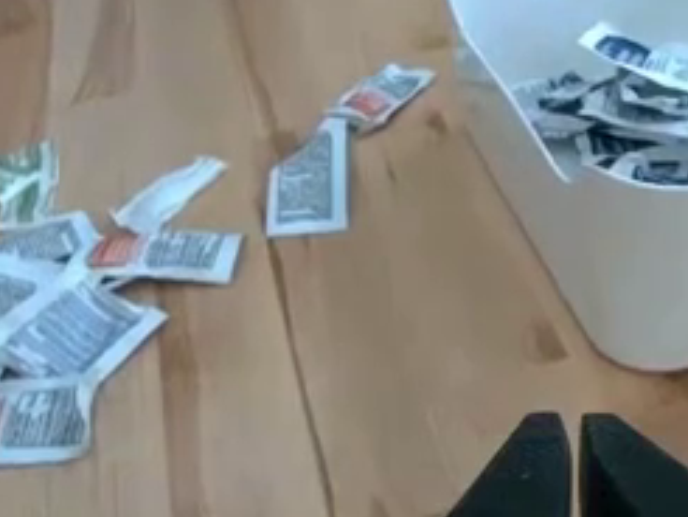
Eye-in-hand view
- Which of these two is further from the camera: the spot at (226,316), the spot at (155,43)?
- the spot at (155,43)
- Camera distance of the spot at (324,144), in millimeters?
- approx. 407 millimetres
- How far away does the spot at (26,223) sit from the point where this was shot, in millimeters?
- approx. 398 millimetres
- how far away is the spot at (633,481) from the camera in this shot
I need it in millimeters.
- approx. 83 millimetres
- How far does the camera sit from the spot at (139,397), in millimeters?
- approx. 316 millimetres
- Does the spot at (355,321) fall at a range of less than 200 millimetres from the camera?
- nope
